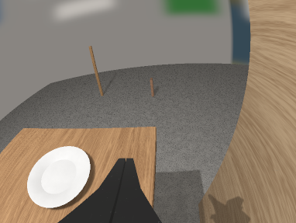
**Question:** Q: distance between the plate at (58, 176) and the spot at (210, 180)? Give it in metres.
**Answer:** Roughly 1.063 metres

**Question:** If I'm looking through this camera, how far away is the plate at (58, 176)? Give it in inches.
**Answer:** Roughly 9.8 inches

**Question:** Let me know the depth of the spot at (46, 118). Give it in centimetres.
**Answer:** Roughly 207.6 centimetres

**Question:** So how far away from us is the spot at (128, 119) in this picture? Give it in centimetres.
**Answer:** Roughly 179.6 centimetres

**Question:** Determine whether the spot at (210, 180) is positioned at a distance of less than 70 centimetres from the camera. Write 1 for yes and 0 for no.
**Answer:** 0

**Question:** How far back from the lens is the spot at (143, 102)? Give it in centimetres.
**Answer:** Roughly 215.3 centimetres

